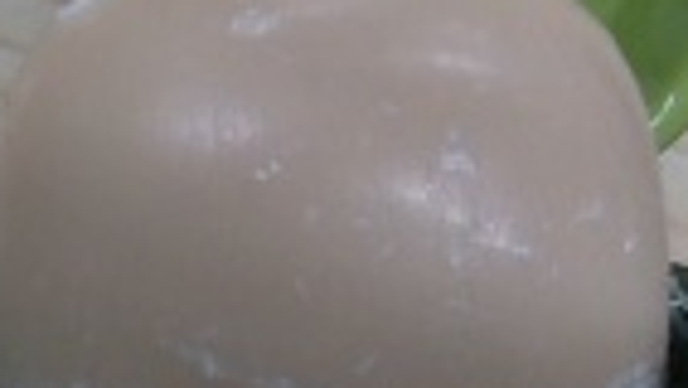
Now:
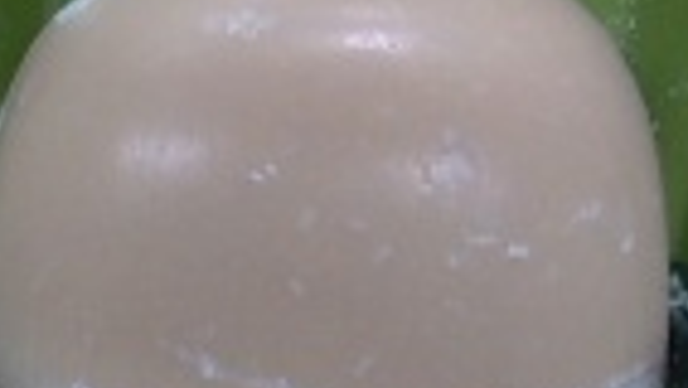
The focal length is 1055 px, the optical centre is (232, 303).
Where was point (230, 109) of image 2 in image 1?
moved
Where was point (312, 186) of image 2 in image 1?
moved
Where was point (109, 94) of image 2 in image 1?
moved
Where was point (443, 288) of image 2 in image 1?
moved
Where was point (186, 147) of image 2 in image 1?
moved
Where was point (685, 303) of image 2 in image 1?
on the gripper
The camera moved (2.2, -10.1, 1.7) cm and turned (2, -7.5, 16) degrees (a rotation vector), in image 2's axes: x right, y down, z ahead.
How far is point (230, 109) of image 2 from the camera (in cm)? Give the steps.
Match in image 1: it moved, so can't triangulate
Estimated depth ≈ 6.9 cm
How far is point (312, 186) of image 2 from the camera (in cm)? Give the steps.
Match in image 1: it moved, so can't triangulate
Estimated depth ≈ 7.0 cm
